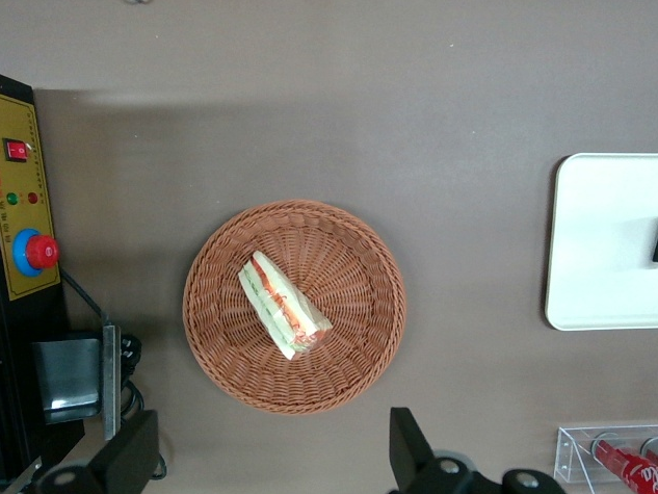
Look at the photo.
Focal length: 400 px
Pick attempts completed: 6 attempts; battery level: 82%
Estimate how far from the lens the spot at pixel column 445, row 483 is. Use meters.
0.104

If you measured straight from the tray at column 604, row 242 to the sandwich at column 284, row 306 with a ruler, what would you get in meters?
0.492

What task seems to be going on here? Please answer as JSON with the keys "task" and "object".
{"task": "picking up from or placing into a round woven basket", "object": "wrapped sandwich"}

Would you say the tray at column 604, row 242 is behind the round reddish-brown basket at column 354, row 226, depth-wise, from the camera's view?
yes

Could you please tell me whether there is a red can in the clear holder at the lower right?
Yes, there is.

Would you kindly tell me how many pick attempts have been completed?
6 pick attempts have been completed.

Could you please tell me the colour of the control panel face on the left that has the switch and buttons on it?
Yellow

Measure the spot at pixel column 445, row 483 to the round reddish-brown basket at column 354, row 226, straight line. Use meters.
0.424

